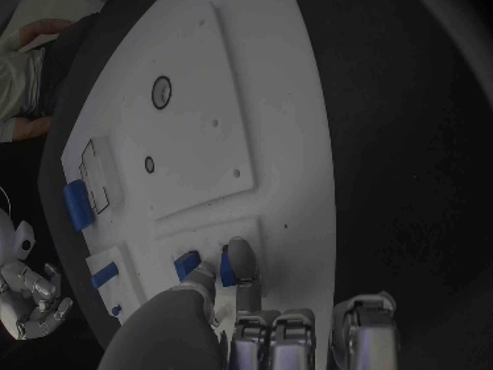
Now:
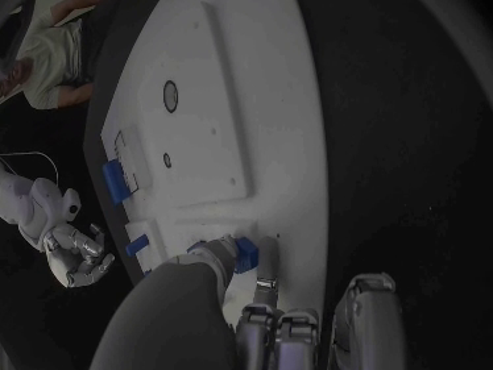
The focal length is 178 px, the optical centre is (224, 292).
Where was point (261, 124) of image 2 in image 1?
[267, 116]
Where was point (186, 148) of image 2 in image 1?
[177, 145]
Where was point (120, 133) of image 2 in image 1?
[90, 142]
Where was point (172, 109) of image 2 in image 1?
[161, 106]
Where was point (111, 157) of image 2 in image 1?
[72, 179]
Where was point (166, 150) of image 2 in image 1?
[150, 153]
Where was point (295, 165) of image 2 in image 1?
[303, 153]
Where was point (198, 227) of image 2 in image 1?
[187, 235]
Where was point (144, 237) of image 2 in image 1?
[111, 266]
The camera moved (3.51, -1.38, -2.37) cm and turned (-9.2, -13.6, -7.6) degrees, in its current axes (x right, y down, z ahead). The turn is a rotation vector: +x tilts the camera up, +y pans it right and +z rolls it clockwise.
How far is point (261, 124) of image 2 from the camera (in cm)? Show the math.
In image 1: (267, 116)
Lens distortion: too large to triangulate
Estimated depth ≈ 8.7 cm
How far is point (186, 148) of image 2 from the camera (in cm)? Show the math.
In image 1: (177, 145)
Lens distortion: too large to triangulate
Estimated depth ≈ 12.6 cm
